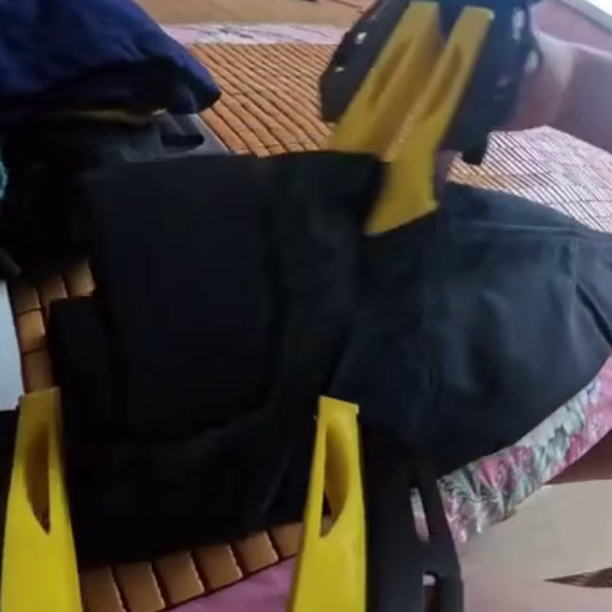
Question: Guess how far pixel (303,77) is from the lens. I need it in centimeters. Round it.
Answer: Depth: 75 centimeters.

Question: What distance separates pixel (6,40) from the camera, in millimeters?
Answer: That's 150 millimeters.

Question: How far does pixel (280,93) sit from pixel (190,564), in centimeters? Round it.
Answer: About 69 centimeters.

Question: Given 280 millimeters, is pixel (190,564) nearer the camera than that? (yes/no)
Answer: Yes

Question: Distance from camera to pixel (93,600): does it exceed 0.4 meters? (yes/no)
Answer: No

